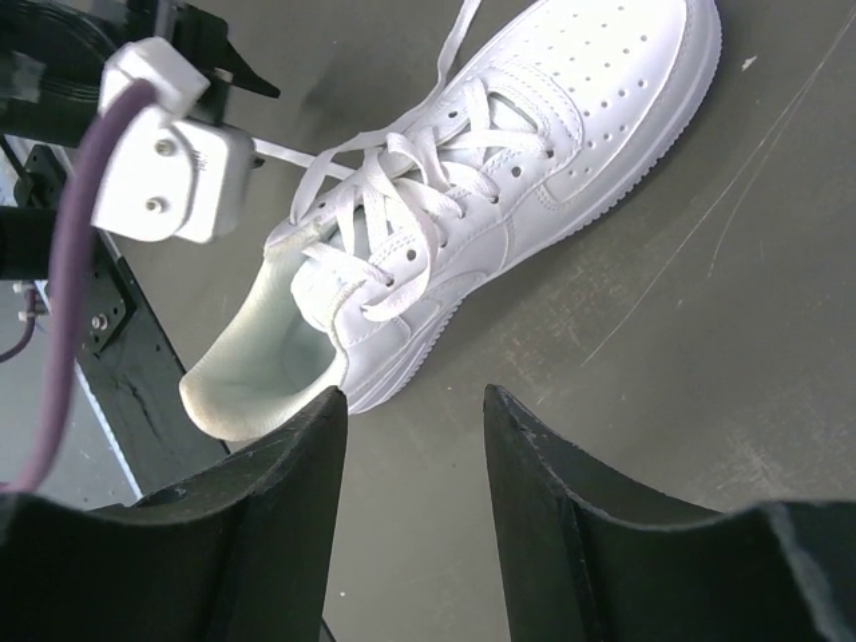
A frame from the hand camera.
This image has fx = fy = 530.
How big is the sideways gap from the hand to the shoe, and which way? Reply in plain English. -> Estimate: 0.055 m right.
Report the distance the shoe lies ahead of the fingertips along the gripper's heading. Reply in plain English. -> About 0.108 m.
